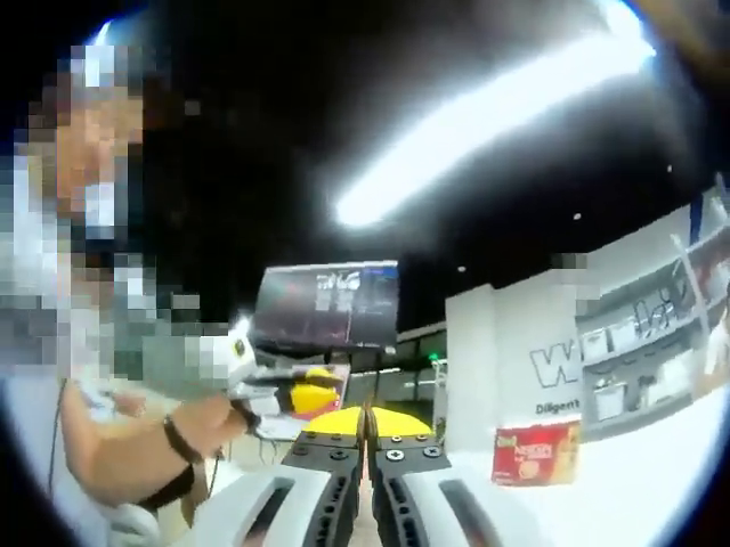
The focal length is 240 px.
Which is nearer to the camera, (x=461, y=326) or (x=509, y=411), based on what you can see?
(x=509, y=411)

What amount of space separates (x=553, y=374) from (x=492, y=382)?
2.443ft

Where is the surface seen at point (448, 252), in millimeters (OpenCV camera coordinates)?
(926, -464, 2610)

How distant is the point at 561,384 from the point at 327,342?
2.556m

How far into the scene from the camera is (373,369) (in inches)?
180.67

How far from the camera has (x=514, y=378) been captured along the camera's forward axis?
2279 millimetres

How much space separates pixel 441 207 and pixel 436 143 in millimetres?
842

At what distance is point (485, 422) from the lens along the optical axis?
215.4cm

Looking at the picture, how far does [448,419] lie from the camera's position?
248.5 centimetres

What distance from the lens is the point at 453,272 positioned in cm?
288.0

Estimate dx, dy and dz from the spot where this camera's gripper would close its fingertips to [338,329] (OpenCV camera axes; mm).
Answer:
(-112, 73, 699)

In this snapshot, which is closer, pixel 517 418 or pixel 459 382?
pixel 517 418

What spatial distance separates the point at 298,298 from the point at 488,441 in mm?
2508

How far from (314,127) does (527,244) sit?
2.419 metres

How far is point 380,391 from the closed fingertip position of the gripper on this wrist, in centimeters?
449.3

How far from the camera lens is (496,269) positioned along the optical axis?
2.656 meters

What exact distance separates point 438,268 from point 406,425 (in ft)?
9.599

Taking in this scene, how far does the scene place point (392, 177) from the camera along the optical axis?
166.6 centimetres

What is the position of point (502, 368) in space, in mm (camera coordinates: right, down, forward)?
(1587, 889, 2421)

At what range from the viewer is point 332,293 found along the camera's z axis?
0.892 m

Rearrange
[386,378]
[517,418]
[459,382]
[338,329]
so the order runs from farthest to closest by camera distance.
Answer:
[386,378] > [459,382] > [517,418] > [338,329]

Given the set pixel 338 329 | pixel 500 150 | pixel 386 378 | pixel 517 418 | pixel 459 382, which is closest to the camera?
pixel 338 329

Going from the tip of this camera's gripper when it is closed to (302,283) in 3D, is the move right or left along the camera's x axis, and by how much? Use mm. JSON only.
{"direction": "left", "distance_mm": 269}

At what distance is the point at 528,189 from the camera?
1680mm

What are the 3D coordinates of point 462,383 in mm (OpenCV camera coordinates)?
(1131, 1076, 2574)

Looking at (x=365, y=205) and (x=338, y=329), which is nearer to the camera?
(x=338, y=329)

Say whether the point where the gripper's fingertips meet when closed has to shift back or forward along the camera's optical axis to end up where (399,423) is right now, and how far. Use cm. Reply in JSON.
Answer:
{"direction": "back", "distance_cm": 3.0}
